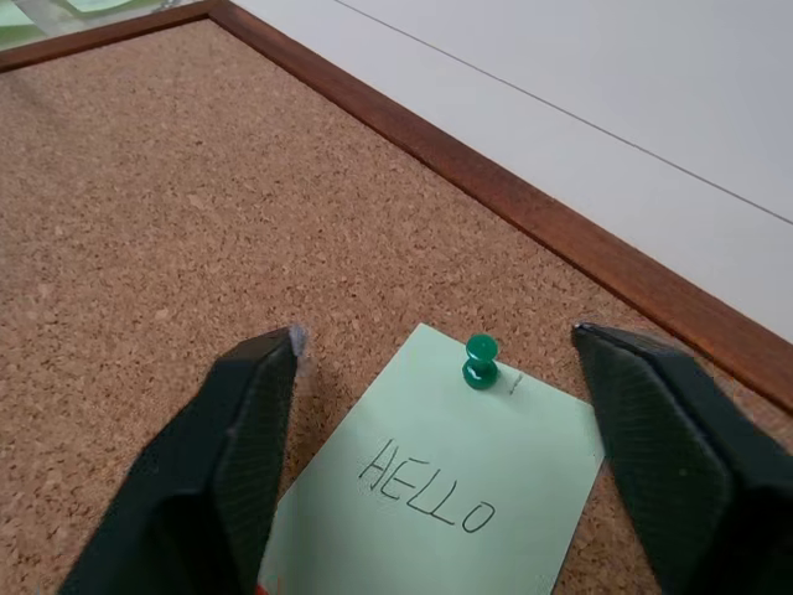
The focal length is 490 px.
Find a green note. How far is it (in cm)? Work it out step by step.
Position in the image: (445, 490)
Opposite edges: (320, 449), (569, 547)
Apparent size = √((569 - 320)² + (547 - 449)²) = 268 px
Physical size ≈ 5.2 cm
Depth = focal length × physical size / apparent size = 490 × 5.2 / 268 = 9.5 cm
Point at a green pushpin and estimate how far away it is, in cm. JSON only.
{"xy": [481, 361], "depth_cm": 10.4}
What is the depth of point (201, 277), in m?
0.134
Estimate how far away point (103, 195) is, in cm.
15.8
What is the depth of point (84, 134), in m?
0.183
